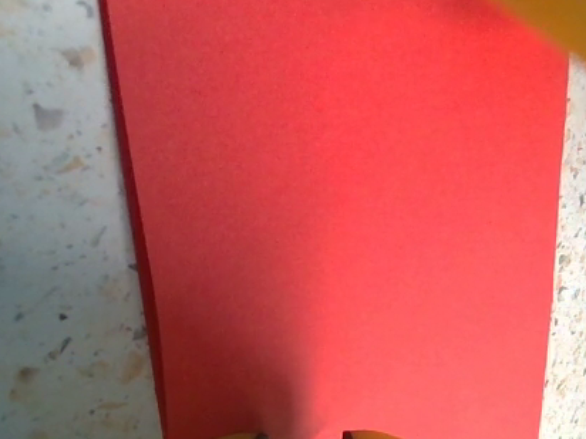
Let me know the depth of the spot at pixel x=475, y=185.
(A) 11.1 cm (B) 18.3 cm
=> A
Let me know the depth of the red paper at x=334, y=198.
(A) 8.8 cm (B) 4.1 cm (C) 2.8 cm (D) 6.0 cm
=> A
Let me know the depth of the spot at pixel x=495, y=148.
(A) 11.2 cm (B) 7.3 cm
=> A
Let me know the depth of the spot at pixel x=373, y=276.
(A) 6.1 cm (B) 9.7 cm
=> B
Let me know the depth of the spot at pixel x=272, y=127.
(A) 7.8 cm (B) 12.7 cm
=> A
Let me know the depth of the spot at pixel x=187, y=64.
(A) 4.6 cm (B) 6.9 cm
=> B
